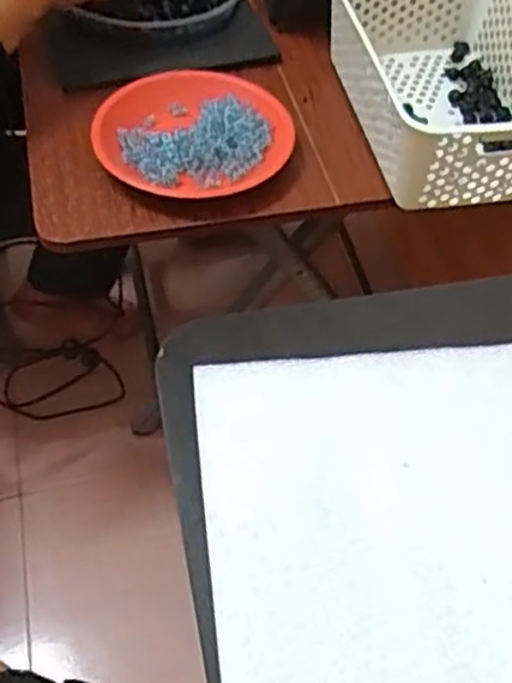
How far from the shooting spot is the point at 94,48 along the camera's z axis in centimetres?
87.2

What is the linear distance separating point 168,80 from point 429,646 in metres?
0.69

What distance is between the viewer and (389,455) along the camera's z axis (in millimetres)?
349

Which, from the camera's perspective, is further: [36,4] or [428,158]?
[36,4]

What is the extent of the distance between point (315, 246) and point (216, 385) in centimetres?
64.9

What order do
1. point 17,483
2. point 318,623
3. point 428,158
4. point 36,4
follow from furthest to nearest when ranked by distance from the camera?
1. point 17,483
2. point 36,4
3. point 428,158
4. point 318,623

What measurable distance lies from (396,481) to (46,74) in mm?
675

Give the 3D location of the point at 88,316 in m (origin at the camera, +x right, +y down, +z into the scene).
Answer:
(-0.261, -0.039, 1.238)

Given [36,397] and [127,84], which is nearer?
[127,84]

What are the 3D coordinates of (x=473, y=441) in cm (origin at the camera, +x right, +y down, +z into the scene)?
(9.8, 4.5, 35.6)

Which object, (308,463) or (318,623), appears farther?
(308,463)

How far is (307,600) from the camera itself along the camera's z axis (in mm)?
311

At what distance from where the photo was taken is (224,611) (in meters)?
0.31

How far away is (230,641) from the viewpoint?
0.990 ft

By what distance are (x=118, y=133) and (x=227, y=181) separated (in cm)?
12.3

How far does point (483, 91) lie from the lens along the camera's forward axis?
0.89 meters

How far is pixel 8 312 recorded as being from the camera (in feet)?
4.01

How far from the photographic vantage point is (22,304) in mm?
1223

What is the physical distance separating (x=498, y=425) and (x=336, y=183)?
48.7 centimetres

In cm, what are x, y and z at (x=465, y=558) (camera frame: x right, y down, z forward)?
(8.6, 8.9, 32.2)

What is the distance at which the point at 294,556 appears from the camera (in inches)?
12.60

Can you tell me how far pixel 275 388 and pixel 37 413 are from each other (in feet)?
3.05

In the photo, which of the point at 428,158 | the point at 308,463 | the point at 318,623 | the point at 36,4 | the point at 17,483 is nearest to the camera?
the point at 318,623
